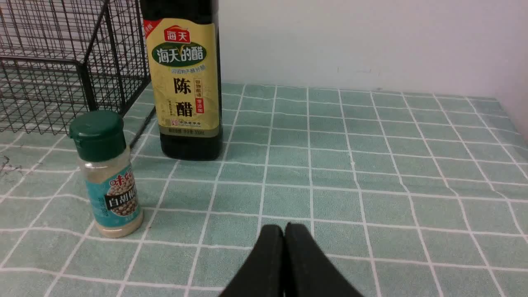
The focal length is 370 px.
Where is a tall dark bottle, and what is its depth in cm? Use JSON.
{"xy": [180, 23], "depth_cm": 33.1}
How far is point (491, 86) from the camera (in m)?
0.586
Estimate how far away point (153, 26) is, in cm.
33.4
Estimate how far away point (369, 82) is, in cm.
59.0
